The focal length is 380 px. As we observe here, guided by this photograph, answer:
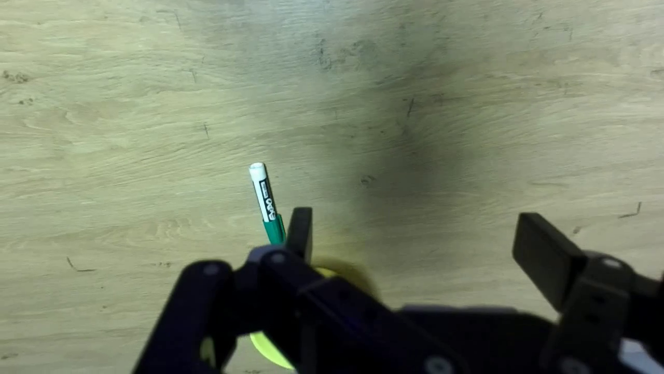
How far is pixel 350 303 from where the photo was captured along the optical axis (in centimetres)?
8.9

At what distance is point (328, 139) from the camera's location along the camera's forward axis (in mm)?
460

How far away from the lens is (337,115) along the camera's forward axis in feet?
1.464

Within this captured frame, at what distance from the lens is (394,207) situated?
507 millimetres

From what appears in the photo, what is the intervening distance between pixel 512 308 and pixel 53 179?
2.206 feet

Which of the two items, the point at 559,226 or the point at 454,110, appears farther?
the point at 559,226

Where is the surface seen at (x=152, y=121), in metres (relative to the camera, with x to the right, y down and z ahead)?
(-0.212, -0.078, 0.443)

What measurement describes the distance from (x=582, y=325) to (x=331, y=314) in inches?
2.14

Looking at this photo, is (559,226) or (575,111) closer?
(575,111)

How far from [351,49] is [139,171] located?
297mm

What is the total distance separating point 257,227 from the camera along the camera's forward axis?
516 mm

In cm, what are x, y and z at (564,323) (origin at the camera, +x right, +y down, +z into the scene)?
(5.0, 2.9, 8.2)

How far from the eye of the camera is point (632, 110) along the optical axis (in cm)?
45.5

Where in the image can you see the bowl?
[271,351]

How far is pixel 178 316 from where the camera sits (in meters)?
0.090

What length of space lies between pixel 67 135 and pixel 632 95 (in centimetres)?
66.4

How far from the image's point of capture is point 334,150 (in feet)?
1.531
